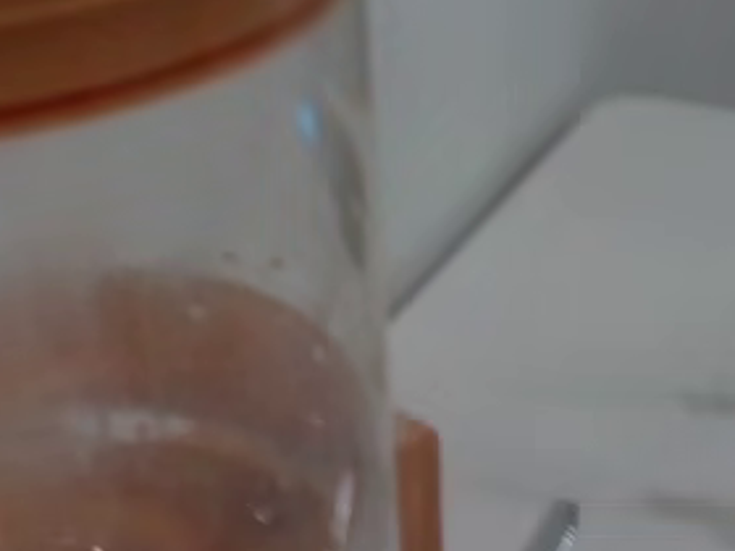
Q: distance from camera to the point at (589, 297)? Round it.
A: 0.63 m
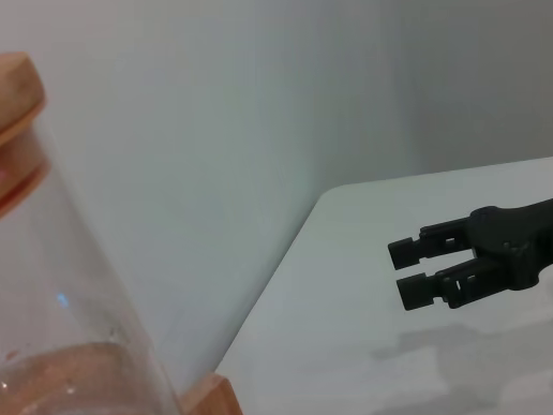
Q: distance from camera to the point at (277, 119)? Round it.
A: 0.63 m
